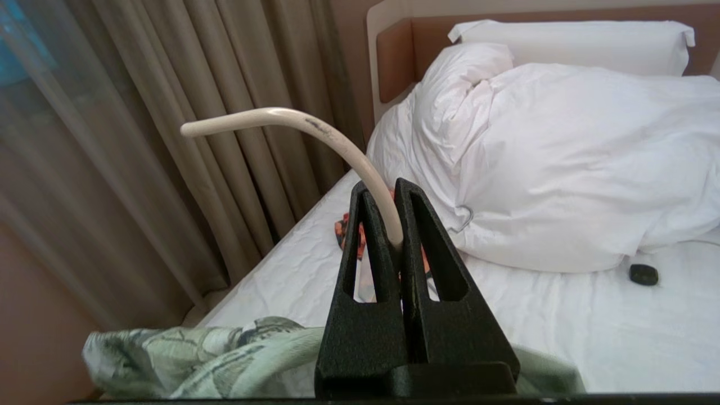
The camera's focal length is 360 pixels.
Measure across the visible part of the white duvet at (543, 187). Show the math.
True span ≈ 57.8 cm
Edges: (531, 269), (562, 65)
Span in the image = √((562 - 531)² + (269 - 65)²) = 206 px
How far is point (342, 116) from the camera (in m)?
2.210
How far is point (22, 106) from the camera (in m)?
1.181
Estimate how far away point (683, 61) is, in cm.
112.3
